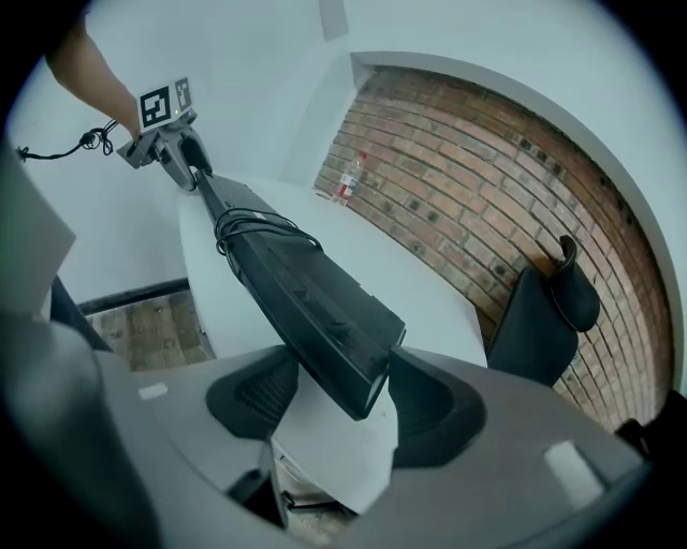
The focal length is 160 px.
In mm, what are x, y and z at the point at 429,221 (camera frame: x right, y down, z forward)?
(303, -166, 516)

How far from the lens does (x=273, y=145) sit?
1.854ft

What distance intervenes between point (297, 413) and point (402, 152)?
0.733 meters

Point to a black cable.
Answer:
(253, 226)

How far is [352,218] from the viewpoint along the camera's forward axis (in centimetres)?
56.6

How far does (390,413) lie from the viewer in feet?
0.356

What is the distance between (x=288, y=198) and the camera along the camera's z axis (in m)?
0.427

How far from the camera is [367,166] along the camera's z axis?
1.985 ft

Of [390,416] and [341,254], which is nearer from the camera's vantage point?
[390,416]

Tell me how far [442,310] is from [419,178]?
1.508 feet

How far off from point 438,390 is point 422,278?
0.391 metres

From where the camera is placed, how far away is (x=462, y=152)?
40.3 centimetres

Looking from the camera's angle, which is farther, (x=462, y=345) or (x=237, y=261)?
(x=462, y=345)

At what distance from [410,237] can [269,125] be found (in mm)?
720

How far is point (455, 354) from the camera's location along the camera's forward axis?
210 millimetres

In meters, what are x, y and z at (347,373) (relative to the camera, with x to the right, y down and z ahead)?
(0.003, 0.062, 0.087)

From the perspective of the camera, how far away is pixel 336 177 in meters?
0.699

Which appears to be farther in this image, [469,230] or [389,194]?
[389,194]
